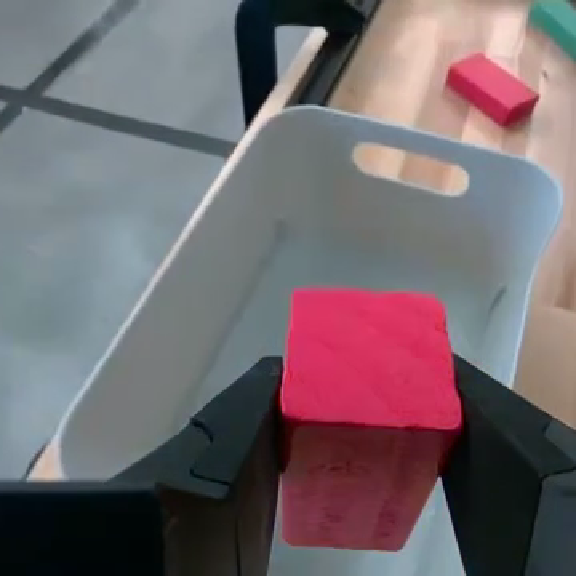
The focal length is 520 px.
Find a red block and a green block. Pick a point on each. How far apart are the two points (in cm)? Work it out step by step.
Red block: pixel (368, 399), depth: about 8.5 cm
Green block: pixel (565, 24), depth: about 40.5 cm
Difference across the image: about 29.9 cm
Depth difference = 40.5 - 8.5 = 32.0 cm
Straight-line distance = sqrt(difference across the image^2 + depth difference^2) = sqrt(29.9^2 + 32.0^2) = 43.8 cm
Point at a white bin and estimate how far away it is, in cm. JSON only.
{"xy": [304, 223], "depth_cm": 29.1}
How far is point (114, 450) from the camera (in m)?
0.197
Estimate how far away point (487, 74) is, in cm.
36.7
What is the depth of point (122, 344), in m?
0.183
